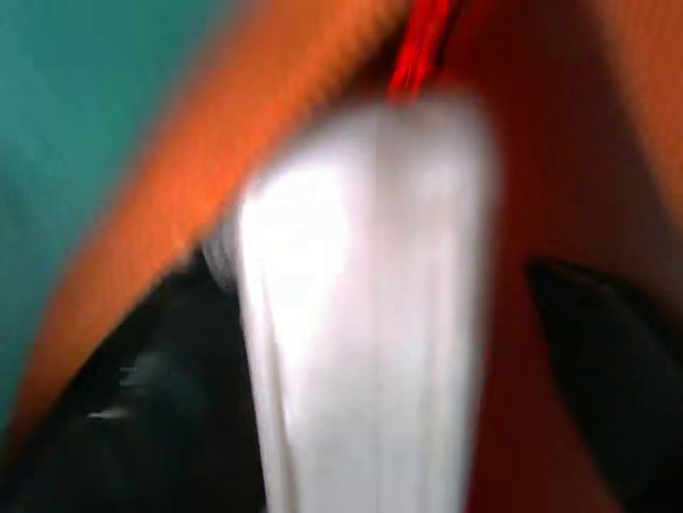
**depth of the spot at (x=603, y=358)
Tell me briefly.**
7.0 centimeters, roughly.

**What is the distance between the camera and the spot at (x=163, y=306)? Tell me briefly.**
Somewhere near 6.1 centimeters.

**Give me the depth of the spot at (x=172, y=316). Tell me briefly.**
I'd say 6.1 centimeters.

